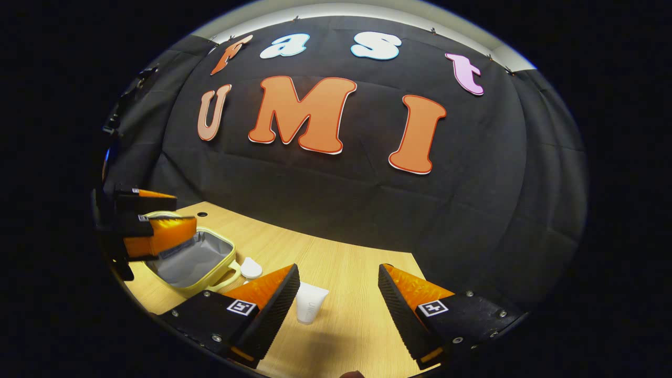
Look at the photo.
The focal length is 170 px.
[request] Could you estimate how far the spot at pixel (x=349, y=117) is from the camera?
Options: 0.482m | 0.927m
[reply] 0.482m
[request] What's the spatial distance between the spot at pixel (x=239, y=172) and the spot at pixel (x=318, y=235)?
Options: 0.702m | 0.437m | 1.127m
[reply] 0.437m
[request] How far do you reckon the spot at pixel (x=303, y=306) is from the spot at pixel (x=397, y=261)?
Options: 4.426m | 0.461m | 0.980m | 2.082m
[reply] 0.461m
[request] Tell me the distance between the camera and the spot at pixel (x=287, y=184).
Options: 1.165m | 0.590m
[reply] 0.590m
